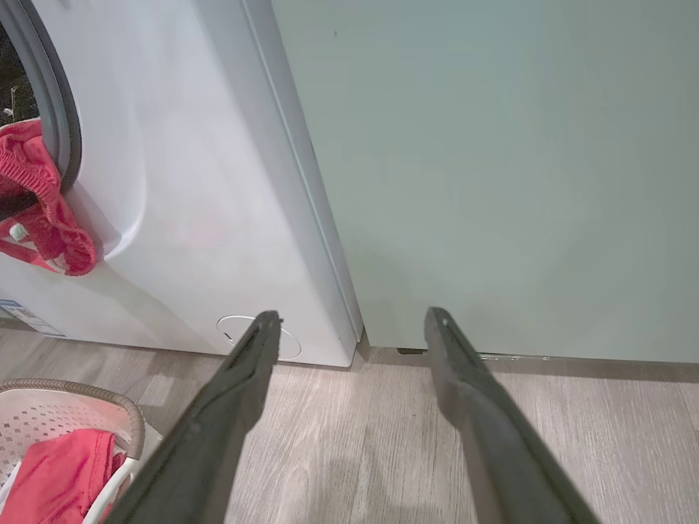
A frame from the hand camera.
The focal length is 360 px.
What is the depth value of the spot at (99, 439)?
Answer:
Roughly 0.455 m
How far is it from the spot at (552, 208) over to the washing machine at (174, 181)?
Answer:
Roughly 0.280 m
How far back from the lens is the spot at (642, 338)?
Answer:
Roughly 0.329 m
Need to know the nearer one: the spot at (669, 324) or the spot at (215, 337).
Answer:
The spot at (669, 324)
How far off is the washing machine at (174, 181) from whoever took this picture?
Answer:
Roughly 0.277 m
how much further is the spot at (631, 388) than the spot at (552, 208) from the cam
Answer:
Roughly 0.175 m
